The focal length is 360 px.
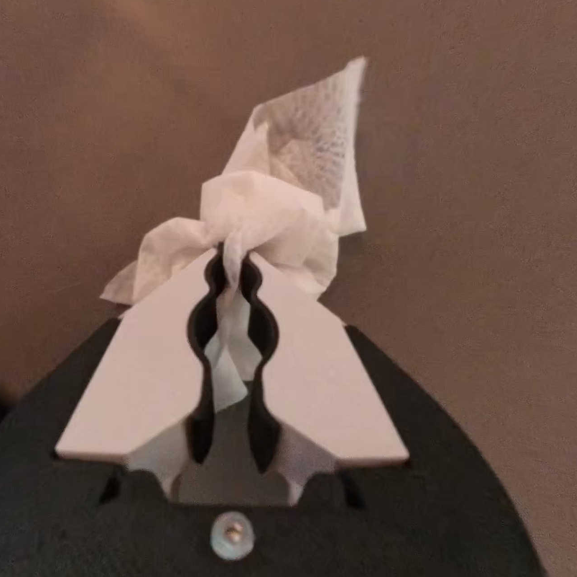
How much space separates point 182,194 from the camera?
0.467 ft

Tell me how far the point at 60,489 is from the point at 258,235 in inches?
3.61

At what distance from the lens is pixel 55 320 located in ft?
0.460

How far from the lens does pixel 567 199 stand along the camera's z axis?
17.5cm

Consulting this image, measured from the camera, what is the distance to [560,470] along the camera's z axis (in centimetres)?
19.7

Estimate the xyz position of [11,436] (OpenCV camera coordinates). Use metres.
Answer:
(-0.051, 0.027, 0.060)

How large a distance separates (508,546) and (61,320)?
0.506 feet

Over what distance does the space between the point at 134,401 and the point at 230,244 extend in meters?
0.065

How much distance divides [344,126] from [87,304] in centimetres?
12.4

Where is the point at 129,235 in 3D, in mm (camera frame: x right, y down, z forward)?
(-67, -22, 141)

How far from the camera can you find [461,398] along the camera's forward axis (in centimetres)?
18.1

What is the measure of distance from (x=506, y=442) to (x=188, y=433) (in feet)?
0.577

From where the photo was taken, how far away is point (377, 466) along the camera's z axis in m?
0.066

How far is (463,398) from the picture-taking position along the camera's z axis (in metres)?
0.182

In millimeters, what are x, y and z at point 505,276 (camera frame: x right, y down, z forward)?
(92, -6, 175)

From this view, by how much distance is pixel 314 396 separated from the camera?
3.01 inches

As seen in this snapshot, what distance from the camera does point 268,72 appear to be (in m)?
0.142
